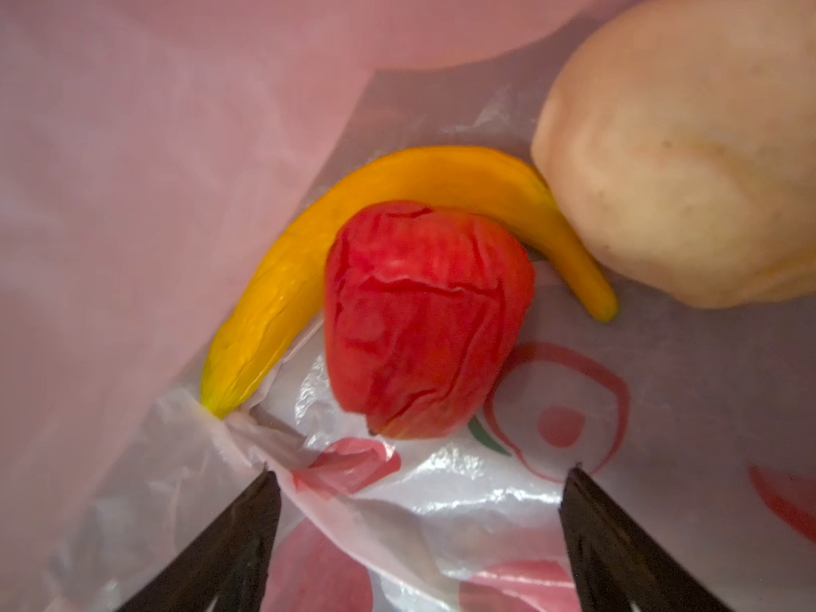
versus the red fruit at pixel (419, 323), the banana at pixel (299, 280) in camera depth: farther
The way the beige fruit at pixel (716, 159) must go, vertically in the frame, to land at the banana at pixel (299, 280) is down.
Vertical direction of the beige fruit at pixel (716, 159) from the red fruit at pixel (419, 323) in the frame: up
The beige fruit at pixel (716, 159) lies, in relation to the banana at pixel (299, 280), on the right side of it in the image.
compared to the beige fruit at pixel (716, 159), the red fruit at pixel (419, 323) is more to the left in this shot.
In distance from the camera, the beige fruit at pixel (716, 159) compared with the banana at pixel (299, 280) is closer.
